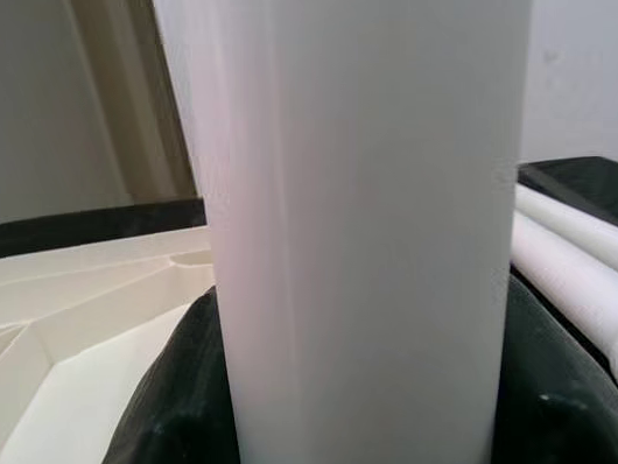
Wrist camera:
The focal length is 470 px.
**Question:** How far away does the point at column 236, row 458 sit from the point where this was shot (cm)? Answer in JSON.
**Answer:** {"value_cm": 6.1}

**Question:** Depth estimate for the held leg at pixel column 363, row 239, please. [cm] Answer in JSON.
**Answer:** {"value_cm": 5.2}

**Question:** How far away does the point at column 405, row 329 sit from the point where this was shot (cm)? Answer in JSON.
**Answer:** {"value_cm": 5.3}

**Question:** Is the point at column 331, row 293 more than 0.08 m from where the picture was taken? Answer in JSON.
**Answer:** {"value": false}

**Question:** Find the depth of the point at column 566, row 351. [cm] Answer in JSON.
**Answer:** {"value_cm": 6.0}

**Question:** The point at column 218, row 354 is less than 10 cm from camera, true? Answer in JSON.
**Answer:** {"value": true}

